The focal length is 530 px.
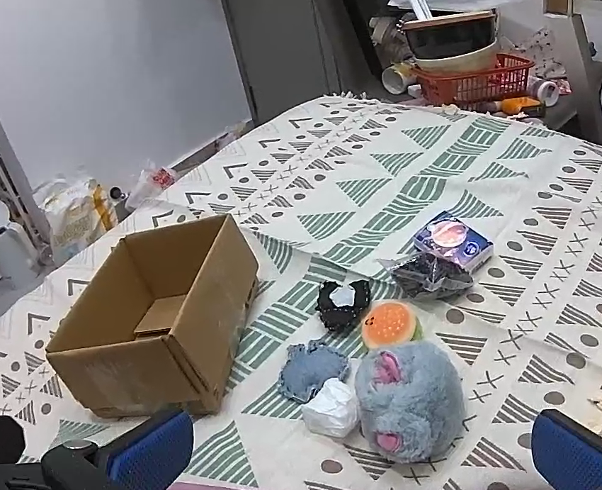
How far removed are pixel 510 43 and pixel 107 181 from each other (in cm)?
129.8

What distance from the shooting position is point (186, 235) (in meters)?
0.574

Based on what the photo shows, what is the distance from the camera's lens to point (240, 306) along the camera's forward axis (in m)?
0.522

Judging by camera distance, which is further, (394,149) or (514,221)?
(394,149)

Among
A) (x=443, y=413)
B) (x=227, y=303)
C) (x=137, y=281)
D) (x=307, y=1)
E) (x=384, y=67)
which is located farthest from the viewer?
(x=307, y=1)

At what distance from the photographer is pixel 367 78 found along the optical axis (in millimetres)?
1054

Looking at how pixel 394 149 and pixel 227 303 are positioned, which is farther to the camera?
pixel 394 149

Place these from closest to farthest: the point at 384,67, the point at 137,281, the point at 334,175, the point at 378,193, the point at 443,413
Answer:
the point at 443,413, the point at 137,281, the point at 378,193, the point at 334,175, the point at 384,67

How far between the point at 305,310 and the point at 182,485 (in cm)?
22.4

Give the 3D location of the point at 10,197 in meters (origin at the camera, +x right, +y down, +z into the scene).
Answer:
(-1.034, -0.183, 1.677)

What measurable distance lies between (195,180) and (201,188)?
36 millimetres

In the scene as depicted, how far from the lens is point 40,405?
53.1 centimetres

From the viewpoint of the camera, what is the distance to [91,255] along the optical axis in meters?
0.750

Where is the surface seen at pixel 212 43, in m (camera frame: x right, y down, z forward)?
(-0.327, -0.722, 1.795)

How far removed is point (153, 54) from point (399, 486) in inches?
64.20

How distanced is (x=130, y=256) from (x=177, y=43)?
1.321 m

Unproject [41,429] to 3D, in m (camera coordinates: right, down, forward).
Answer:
(-0.287, 0.191, 0.500)

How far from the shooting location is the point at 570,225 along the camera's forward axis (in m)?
0.531

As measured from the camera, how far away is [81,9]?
4.646 feet

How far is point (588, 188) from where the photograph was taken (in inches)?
22.53

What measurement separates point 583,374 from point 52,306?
64.6 cm

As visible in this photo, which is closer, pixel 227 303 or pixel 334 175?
pixel 227 303

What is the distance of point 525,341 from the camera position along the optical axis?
415 mm
